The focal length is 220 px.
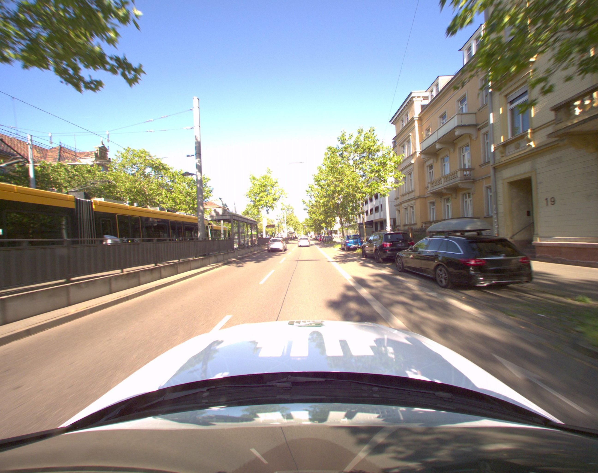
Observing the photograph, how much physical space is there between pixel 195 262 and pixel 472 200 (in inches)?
816

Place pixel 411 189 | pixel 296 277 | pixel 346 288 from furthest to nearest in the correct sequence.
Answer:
pixel 411 189 > pixel 296 277 > pixel 346 288

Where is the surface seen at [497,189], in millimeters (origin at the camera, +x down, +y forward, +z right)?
(-2263, 11169, 9677)

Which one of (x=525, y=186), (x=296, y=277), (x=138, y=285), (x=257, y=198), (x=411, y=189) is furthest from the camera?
(x=257, y=198)

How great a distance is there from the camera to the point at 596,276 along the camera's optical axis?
6.17 metres

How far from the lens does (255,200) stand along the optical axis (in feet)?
106

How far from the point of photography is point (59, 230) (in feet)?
32.6

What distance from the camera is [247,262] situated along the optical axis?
537 inches

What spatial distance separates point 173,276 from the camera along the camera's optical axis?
820 cm

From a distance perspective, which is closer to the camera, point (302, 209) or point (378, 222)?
point (302, 209)

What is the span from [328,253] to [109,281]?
51.6 ft

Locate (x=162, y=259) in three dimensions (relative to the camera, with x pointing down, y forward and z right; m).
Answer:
(0.86, 8.15, -5.11)

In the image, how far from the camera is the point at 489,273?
17.3 feet

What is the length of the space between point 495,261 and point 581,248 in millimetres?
5798

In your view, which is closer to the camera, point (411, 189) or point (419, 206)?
point (419, 206)

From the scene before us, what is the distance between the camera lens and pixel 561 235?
846 centimetres

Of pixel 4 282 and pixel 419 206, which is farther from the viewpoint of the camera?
pixel 419 206

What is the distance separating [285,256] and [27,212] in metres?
12.3

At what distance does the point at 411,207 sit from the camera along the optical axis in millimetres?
27398

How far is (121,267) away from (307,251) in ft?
54.4

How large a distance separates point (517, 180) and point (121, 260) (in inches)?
642

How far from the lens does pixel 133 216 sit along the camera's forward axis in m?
11.8

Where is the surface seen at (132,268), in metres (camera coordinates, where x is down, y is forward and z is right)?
(1.03, 6.95, -5.29)
